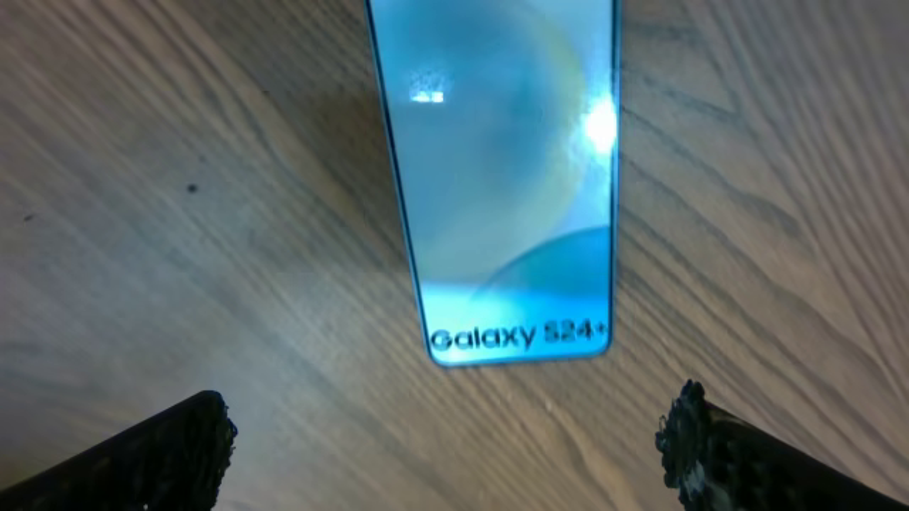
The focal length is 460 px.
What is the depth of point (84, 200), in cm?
17.6
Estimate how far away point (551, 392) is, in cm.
20.5
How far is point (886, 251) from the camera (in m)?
0.173
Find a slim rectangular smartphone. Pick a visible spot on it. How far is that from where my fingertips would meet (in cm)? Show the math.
Where the fingertips would meet: pixel (451, 419), depth ≈ 9.5 cm
Slim rectangular smartphone: pixel (497, 68), depth ≈ 14.3 cm
Forward = object depth − fingertip depth = 14.3 − 9.5 = 4.8 cm
Right of the fingertips ≈ 1.4 cm
Down from the fingertips ≈ -9.2 cm
Straight-line distance = √(forward² + right² + down²) = √(4.8² + 1.4² + (-9.2)²) = 10.5 cm
